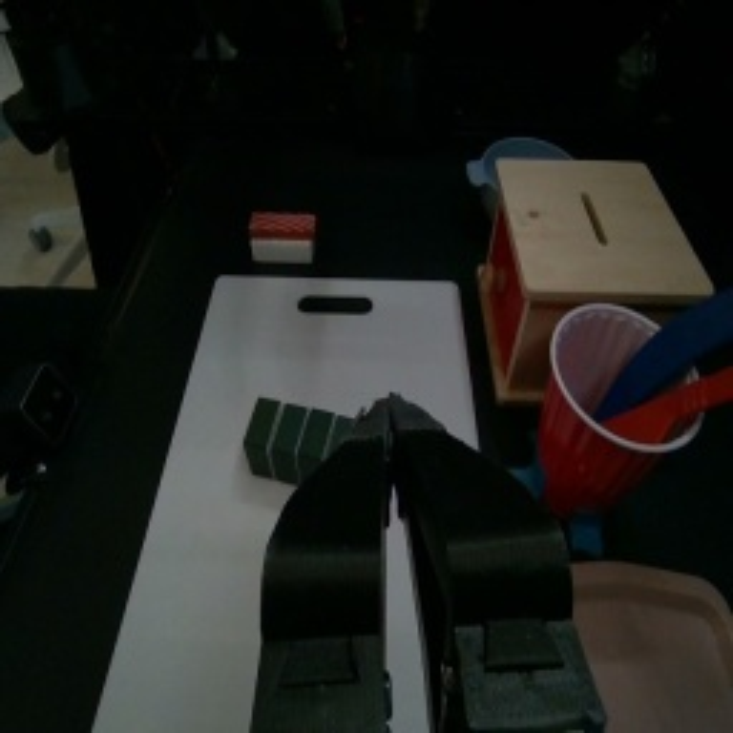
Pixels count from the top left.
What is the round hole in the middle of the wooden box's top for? The larger opening in the top of the wooden box is a long, narrow slot, not a round hole in the middle.
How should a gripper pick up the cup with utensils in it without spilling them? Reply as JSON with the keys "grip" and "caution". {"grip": "Hold the cup gently around its sides and lift it straight up.", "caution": "Keep it upright and don't squeeze hard, since it may flex and the utensils could fall out."}
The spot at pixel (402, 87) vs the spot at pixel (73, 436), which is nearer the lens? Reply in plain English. Comparing the spot at pixel (402, 87) and the spot at pixel (73, 436), the smaller distance from the camera belongs to the spot at pixel (73, 436).
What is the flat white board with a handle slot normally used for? It looks like a cutting board, which is normally used as a surface for chopping food.
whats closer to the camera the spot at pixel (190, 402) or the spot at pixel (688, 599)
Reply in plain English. Measured from the camera, the closer of the spot at pixel (190, 402) and the spot at pixel (688, 599) is the spot at pixel (688, 599).
